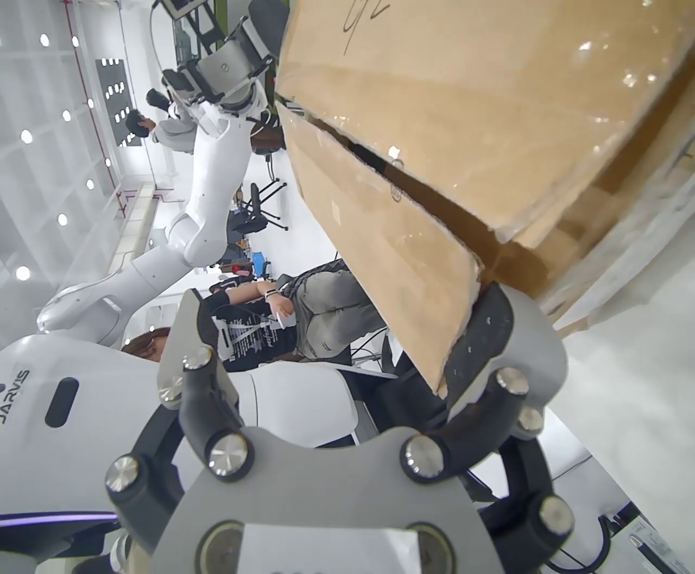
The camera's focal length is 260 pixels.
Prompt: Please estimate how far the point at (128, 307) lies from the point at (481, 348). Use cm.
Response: About 68 centimetres.

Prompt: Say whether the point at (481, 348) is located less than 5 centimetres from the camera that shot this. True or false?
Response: False.

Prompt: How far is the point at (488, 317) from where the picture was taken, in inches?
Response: About 3 inches.

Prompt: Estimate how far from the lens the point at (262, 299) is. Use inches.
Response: About 43 inches.

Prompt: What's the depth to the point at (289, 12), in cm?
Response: About 25 centimetres.

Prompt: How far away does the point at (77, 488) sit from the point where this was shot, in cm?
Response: About 28 centimetres.

